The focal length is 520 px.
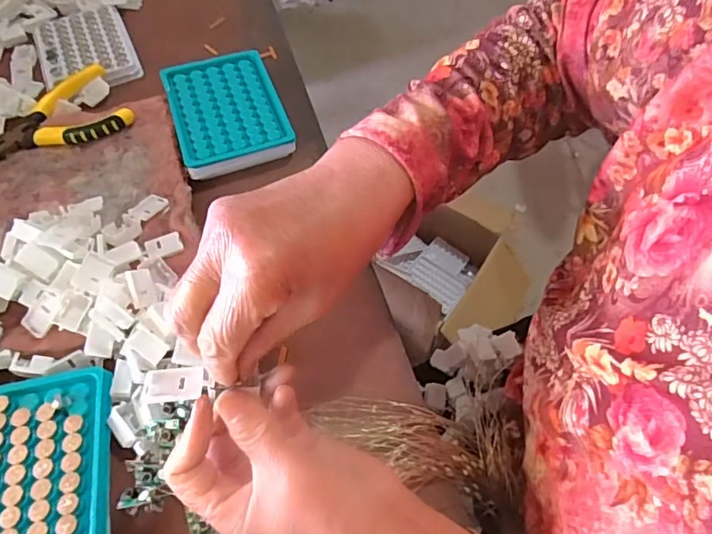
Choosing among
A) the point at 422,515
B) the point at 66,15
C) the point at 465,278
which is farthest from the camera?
the point at 465,278

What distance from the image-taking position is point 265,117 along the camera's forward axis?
465 millimetres

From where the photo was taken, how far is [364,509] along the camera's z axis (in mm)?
244

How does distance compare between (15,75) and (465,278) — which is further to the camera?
(465,278)

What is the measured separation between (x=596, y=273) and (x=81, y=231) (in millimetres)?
354

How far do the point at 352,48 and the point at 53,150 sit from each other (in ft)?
5.237

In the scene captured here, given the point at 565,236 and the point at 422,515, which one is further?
the point at 565,236

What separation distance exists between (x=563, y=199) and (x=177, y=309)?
122.7 cm

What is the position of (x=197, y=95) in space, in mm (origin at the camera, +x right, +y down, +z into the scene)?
(-147, -159, 479)

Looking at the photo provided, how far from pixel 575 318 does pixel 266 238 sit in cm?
17.3

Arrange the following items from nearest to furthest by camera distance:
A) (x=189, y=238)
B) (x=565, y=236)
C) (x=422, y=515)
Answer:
(x=422, y=515), (x=189, y=238), (x=565, y=236)

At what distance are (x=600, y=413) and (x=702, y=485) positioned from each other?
0.057 meters

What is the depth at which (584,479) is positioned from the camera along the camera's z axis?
25.8cm

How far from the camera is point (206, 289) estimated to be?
0.719ft

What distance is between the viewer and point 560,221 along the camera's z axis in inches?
51.29

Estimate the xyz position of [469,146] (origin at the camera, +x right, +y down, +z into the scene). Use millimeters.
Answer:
(64, -68, 291)

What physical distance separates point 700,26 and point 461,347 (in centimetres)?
32.3

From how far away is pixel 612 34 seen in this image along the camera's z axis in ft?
0.922

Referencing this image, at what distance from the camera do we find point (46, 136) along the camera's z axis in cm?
46.3

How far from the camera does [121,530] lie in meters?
0.310

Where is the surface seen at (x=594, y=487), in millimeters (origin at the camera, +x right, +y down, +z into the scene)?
(115, 106, 248)

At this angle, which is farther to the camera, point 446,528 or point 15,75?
point 15,75

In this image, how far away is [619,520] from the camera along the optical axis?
228 mm
